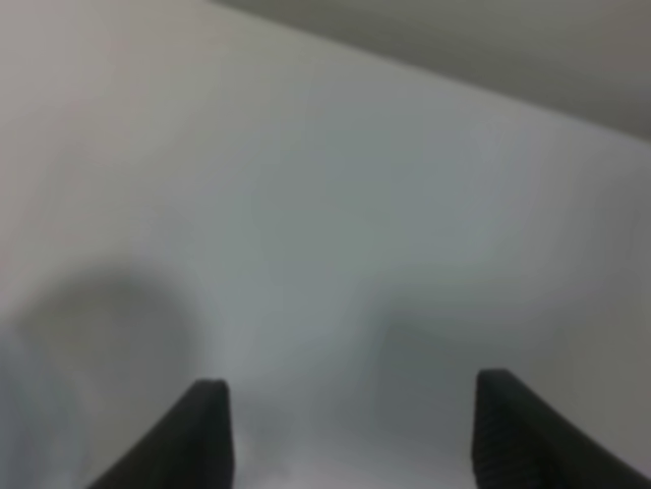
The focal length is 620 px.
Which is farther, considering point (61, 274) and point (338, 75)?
point (338, 75)

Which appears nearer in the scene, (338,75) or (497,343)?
(497,343)

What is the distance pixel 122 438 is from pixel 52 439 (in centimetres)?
2.3

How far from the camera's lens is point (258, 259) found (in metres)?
0.224

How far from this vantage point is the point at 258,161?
0.782ft

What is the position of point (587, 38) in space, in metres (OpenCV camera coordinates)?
(0.110, -0.088, 0.266)

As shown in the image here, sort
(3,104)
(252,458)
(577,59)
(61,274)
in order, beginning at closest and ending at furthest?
(252,458), (61,274), (3,104), (577,59)

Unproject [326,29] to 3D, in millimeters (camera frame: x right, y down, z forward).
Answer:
(-1, -96, 275)

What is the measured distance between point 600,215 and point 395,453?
11.5 cm

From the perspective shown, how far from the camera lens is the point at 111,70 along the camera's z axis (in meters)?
0.252

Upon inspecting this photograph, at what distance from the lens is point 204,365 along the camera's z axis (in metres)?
0.210

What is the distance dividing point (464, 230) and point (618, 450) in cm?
8.8

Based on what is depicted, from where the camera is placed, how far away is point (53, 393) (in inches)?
8.15

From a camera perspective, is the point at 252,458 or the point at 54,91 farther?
the point at 54,91

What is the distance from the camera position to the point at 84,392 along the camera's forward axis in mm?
207

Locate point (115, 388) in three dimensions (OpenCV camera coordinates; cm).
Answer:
(-7.1, 4.7, 20.7)

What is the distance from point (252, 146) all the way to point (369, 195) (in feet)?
0.163

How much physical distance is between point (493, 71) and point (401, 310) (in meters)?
0.144

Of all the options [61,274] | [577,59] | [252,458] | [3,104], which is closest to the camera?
[252,458]

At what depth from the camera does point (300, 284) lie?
0.220 m

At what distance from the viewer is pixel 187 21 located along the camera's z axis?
10.29 inches

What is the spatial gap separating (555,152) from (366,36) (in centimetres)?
10.1

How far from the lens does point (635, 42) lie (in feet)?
0.851
